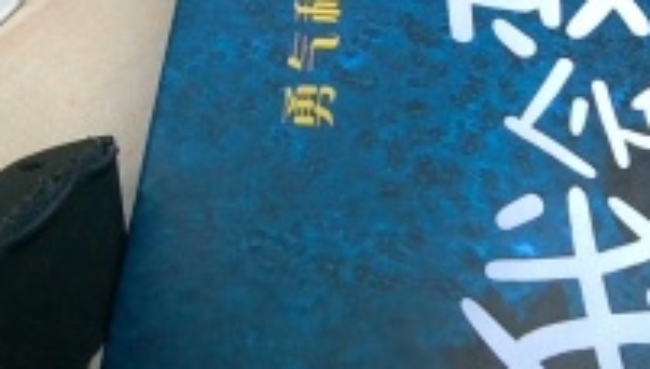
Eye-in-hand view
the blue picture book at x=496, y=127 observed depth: 9.2cm
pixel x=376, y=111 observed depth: 9.3cm
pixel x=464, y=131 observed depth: 9.2cm
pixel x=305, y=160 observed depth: 9.0cm
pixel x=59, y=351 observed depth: 7.6cm
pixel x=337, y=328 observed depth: 8.2cm
